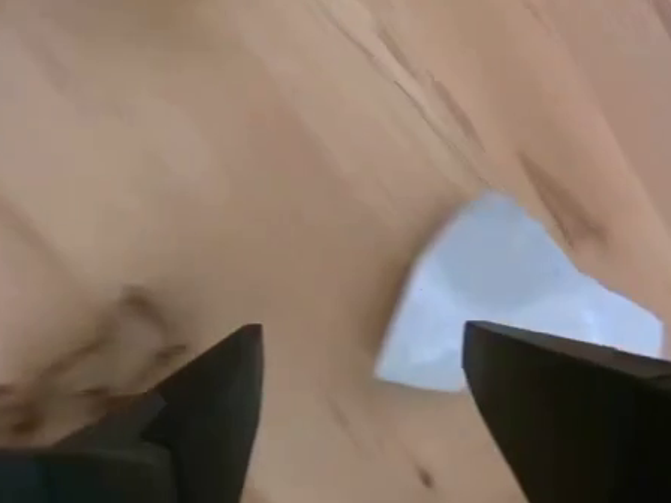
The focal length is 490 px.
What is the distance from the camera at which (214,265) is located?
6.17 inches

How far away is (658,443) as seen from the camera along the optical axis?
5.4cm

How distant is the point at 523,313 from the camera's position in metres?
0.170

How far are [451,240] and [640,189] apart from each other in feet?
0.253

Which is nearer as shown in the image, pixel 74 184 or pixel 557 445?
pixel 557 445

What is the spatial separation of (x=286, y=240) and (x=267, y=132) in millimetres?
36

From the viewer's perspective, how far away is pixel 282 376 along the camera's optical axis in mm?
162

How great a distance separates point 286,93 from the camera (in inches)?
6.18

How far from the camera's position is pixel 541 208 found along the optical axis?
0.173 metres

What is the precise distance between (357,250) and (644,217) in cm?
10.8

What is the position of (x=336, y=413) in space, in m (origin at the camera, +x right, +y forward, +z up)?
(0.000, 0.166, -0.056)

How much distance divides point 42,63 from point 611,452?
171 millimetres

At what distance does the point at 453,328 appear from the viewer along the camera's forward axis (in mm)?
165

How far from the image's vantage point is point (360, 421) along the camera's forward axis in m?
0.168

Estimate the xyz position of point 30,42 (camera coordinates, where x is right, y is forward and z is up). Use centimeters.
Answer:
(-9.3, 14.4, 6.4)

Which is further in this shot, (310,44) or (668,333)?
(668,333)
